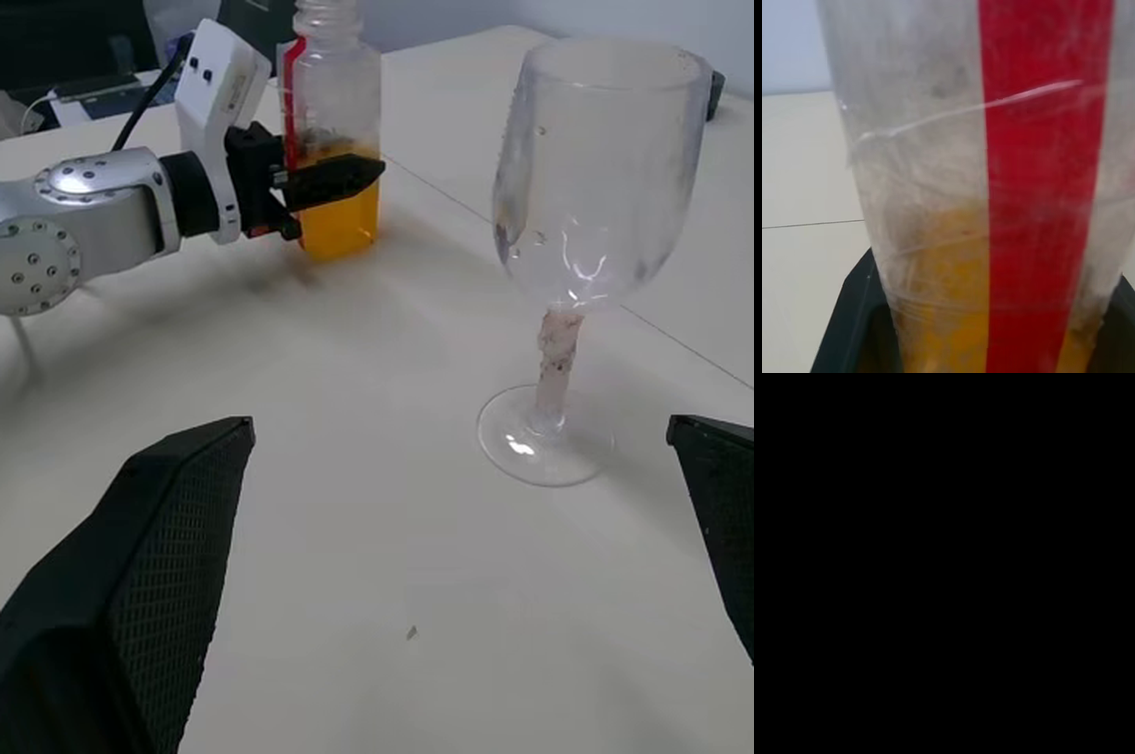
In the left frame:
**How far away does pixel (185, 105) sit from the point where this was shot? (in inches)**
13.5 in or so.

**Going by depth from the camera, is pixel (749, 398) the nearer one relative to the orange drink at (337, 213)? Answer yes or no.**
Yes.

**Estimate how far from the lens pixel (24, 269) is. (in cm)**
It's about 30.9 cm away.

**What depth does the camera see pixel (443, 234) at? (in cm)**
Looks like 45.6 cm.

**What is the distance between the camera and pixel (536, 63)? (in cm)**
Close to 18.6 cm.

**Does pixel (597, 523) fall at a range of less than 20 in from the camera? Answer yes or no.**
Yes.

